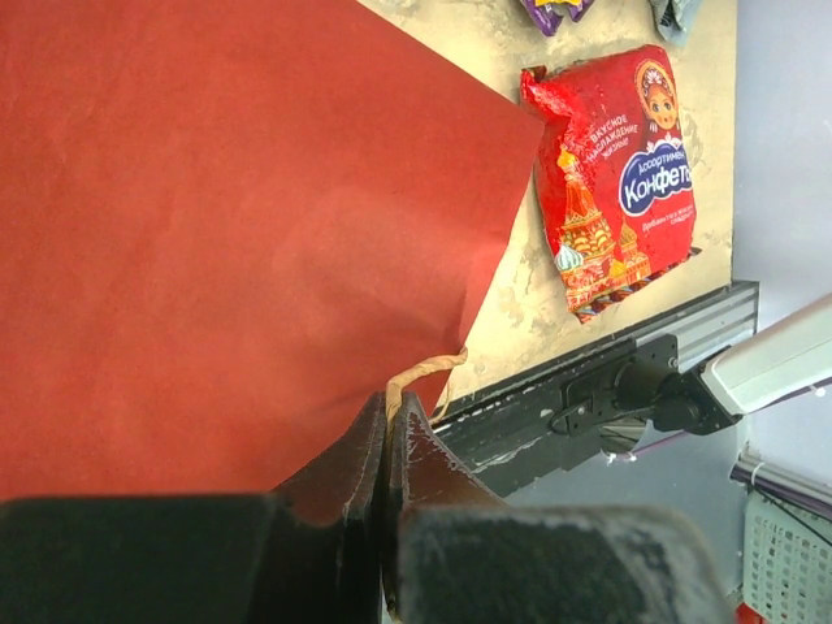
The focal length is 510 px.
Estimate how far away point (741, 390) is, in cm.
46.4
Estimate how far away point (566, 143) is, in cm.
45.0
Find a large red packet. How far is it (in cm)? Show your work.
Pixel: (614, 172)
Opposite edges: (590, 61), (636, 289)
Apparent size = √((636 - 590)² + (289 - 61)²) = 233 px
Actual size ≈ 22.4 cm
Distance from the camera = focal length × actual size / apparent size = 510 × 22.4 / 233 = 49.0 cm
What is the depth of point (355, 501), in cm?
7.5
